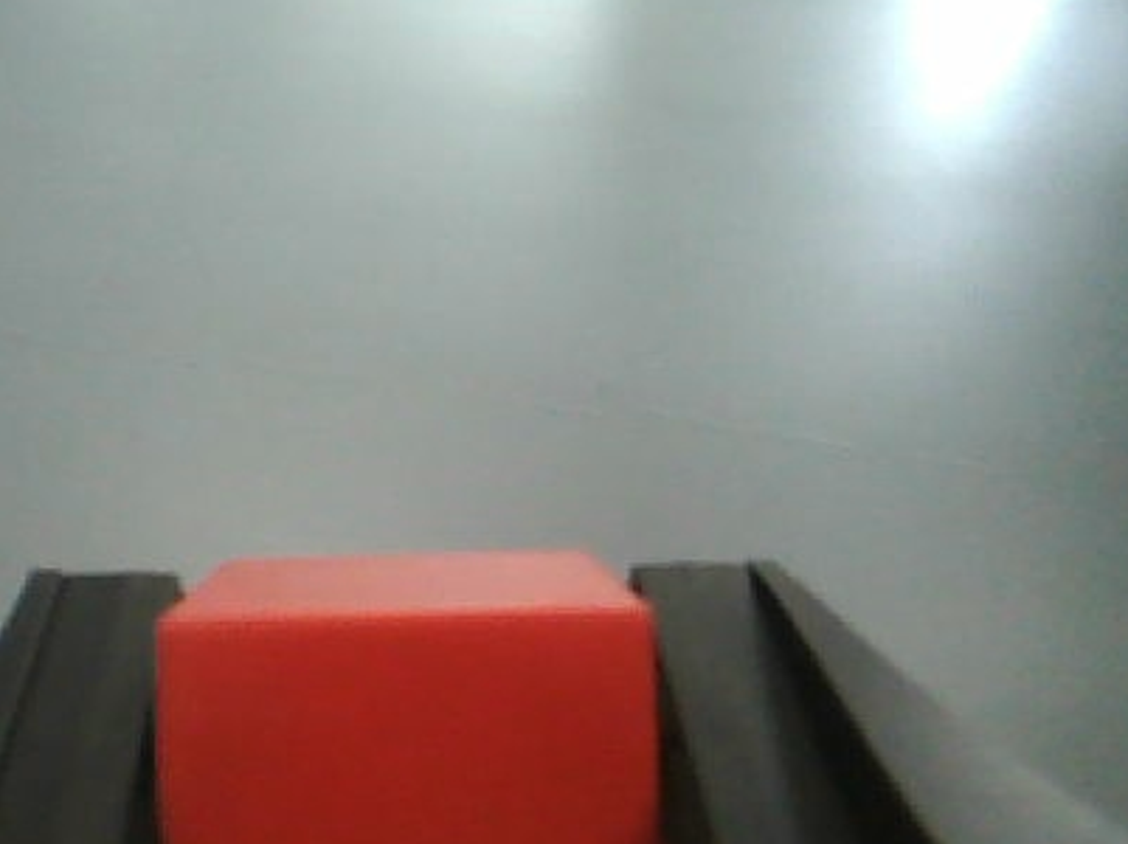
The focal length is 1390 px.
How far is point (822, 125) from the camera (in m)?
1.929
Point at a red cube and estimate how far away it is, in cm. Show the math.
Location: (409, 738)
Edge pixels: (158, 779), (656, 779)
Apparent size = 656 - 158 = 498 px
Real size ≈ 3.4 cm
Distance = focal length * real size / apparent size = 1390 * 3.4 / 498 = 9.5 cm
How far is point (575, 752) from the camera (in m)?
0.096
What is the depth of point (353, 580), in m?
0.101
